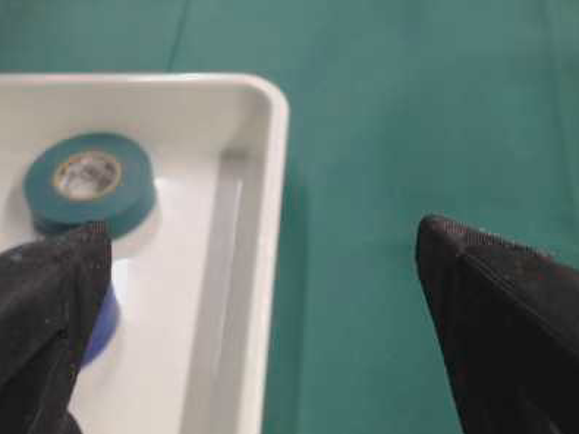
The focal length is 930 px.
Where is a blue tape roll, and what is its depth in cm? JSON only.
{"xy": [91, 176], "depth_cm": 51.3}
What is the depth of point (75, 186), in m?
0.509
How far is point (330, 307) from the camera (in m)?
0.467
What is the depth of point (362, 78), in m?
0.582
